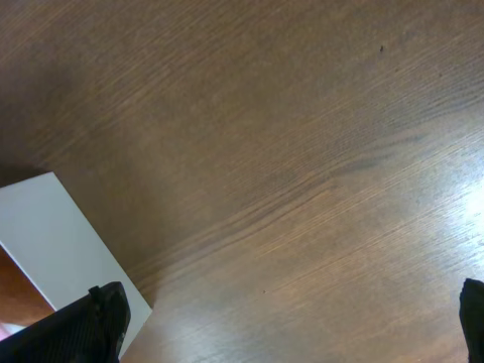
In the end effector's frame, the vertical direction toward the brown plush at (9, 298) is down.
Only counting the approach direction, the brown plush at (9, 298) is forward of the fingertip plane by 15.6cm.
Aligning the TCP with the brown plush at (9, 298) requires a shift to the left.
